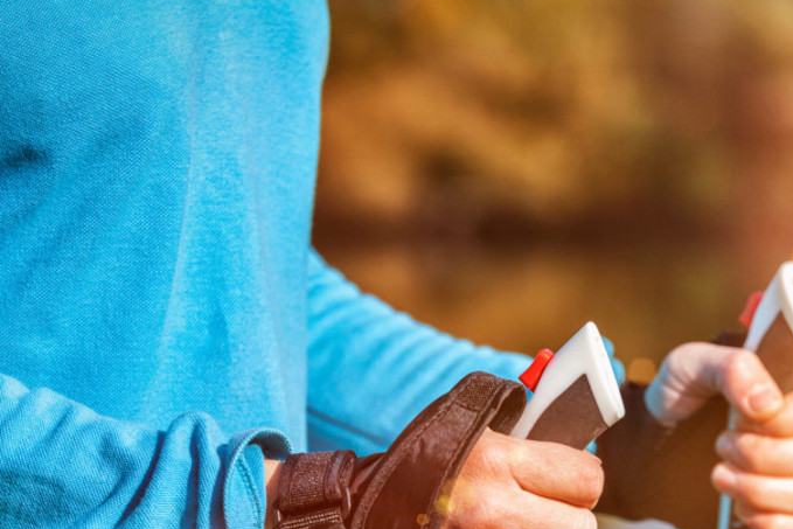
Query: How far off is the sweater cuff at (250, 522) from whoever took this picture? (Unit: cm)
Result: 52.3 cm
